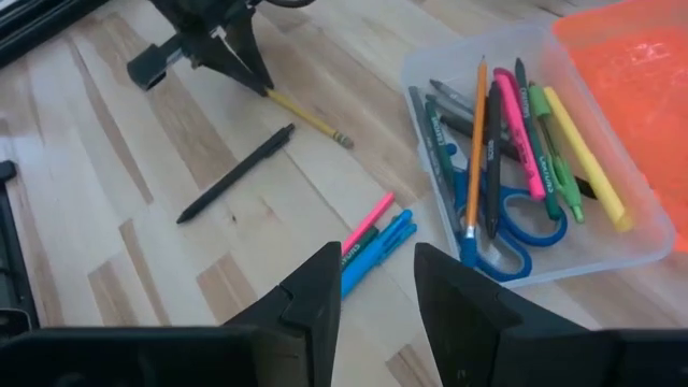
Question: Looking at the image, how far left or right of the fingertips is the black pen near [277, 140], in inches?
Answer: left 3.1 in

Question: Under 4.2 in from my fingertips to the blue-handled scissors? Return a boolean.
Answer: false

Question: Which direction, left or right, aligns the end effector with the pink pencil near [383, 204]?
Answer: right

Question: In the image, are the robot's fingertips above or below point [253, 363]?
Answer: above

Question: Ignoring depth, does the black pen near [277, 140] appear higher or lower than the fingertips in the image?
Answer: higher

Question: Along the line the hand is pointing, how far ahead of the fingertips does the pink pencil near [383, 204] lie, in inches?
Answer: approximately 7.0 in

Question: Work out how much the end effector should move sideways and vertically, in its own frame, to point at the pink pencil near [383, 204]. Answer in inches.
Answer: right 0.8 in / down 2.2 in

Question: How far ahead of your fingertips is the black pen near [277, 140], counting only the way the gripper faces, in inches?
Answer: approximately 9.7 in

